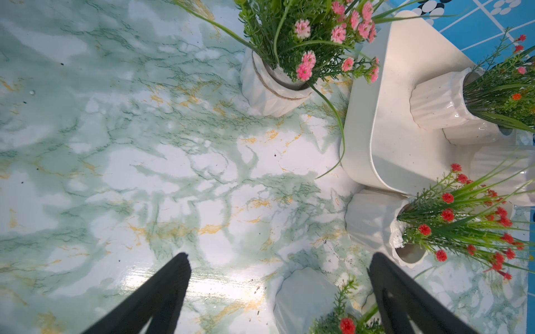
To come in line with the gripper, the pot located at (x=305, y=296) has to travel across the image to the left.
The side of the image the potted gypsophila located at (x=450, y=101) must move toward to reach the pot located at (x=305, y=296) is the left.
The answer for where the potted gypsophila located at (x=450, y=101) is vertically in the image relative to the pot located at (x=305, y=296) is up.
